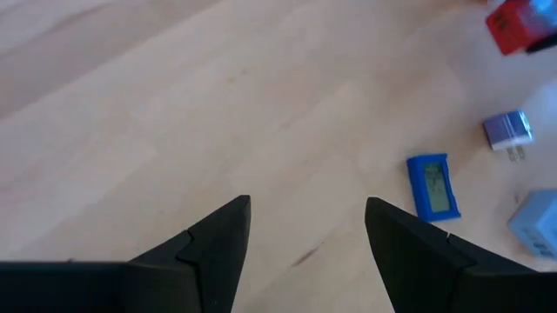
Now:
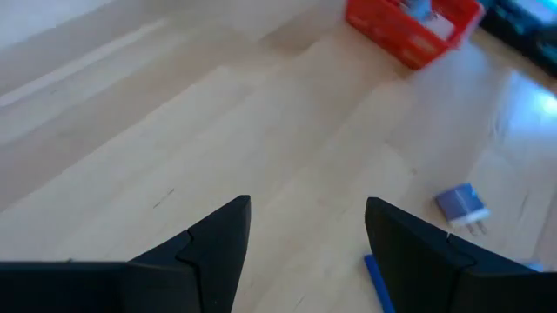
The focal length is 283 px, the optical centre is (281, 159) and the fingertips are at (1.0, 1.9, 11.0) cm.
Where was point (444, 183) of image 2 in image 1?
[493, 111]
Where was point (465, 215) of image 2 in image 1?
[507, 139]
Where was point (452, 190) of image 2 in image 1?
[500, 117]
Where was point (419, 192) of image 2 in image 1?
[467, 116]
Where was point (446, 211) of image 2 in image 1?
[490, 136]
